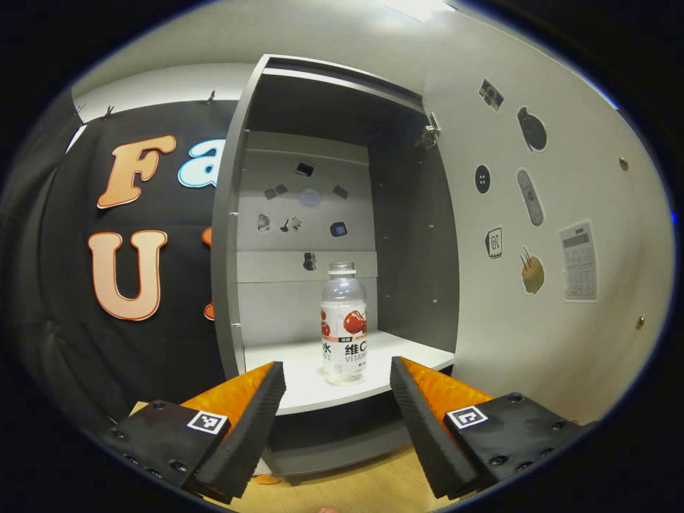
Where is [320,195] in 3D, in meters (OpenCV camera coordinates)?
(-0.057, -0.186, 0.588)

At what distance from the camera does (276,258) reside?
0.51m

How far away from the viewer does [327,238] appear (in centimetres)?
57.8

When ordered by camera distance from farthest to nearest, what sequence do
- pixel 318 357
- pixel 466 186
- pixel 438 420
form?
pixel 318 357 > pixel 466 186 > pixel 438 420

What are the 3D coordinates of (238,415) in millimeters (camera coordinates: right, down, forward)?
(-46, 82, 70)

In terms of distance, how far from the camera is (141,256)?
0.47 meters

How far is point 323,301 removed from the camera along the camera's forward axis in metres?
0.31

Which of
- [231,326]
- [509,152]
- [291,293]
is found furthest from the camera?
[291,293]

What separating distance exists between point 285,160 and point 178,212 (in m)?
0.37

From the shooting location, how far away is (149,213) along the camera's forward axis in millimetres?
507

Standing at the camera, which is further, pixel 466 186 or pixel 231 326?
pixel 466 186

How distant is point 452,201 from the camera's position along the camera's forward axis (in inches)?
14.56

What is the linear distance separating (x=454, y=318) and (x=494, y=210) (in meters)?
0.22

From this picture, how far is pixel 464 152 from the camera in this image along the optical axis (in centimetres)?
32.3

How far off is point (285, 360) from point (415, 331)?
29.0 cm

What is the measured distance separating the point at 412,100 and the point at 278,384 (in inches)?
24.74

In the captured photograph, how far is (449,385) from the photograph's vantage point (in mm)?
92

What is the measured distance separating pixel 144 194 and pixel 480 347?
96.7 cm

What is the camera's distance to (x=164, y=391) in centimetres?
44.6

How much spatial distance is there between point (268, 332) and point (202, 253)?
32.1cm

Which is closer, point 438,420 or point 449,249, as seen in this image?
point 438,420

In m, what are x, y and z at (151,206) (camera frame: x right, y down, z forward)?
(-0.595, -0.184, 0.513)

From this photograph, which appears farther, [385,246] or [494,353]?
[385,246]
